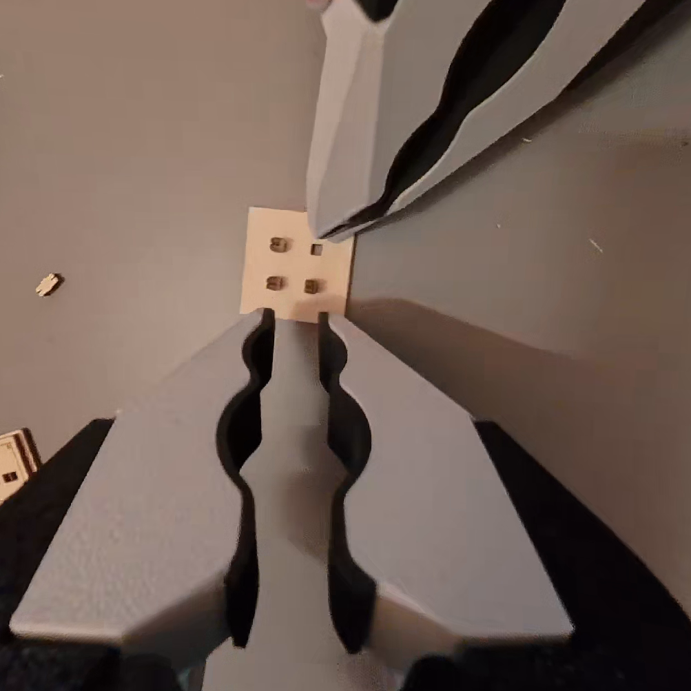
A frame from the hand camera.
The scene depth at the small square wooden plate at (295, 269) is 7 in.
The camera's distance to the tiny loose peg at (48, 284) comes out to 7 in.
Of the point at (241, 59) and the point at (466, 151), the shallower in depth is the point at (466, 151).
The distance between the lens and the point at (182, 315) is 7 in.
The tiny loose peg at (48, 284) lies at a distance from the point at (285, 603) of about 5 in.
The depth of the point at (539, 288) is 6 in.
